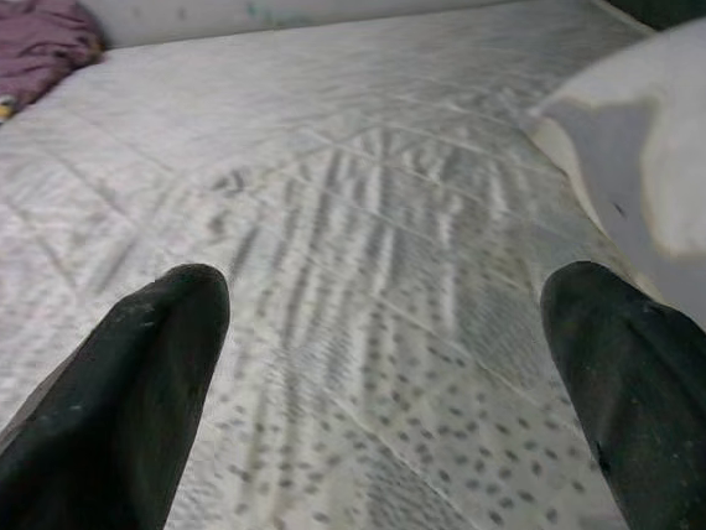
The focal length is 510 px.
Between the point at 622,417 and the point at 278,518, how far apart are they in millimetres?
270

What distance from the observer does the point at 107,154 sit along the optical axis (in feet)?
2.53

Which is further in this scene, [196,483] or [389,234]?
[389,234]

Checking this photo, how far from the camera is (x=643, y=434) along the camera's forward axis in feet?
0.23

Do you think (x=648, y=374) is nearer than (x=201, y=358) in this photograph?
Yes

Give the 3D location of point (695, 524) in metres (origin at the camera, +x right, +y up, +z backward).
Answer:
(0.041, -0.031, -0.061)

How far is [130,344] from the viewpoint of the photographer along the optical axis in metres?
0.07

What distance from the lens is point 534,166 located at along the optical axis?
1.946 ft

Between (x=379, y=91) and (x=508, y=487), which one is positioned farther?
(x=379, y=91)

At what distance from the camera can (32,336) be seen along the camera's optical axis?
18.00 inches

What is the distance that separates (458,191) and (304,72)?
533 mm

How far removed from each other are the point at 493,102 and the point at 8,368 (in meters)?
0.68

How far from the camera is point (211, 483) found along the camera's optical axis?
32.1 cm

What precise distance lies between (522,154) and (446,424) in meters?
0.40

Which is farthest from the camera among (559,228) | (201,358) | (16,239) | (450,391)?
(16,239)

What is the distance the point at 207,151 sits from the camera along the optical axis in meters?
0.73

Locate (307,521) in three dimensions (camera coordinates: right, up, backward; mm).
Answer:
(-26, -149, -294)

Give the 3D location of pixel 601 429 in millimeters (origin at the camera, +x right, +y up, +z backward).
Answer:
(40, -26, -81)

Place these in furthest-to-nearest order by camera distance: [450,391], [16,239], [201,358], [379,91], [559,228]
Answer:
1. [379,91]
2. [16,239]
3. [559,228]
4. [450,391]
5. [201,358]

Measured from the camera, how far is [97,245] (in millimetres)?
566

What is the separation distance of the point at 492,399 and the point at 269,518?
0.537 feet

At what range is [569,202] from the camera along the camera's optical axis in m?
0.53

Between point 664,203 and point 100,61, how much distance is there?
1.30m
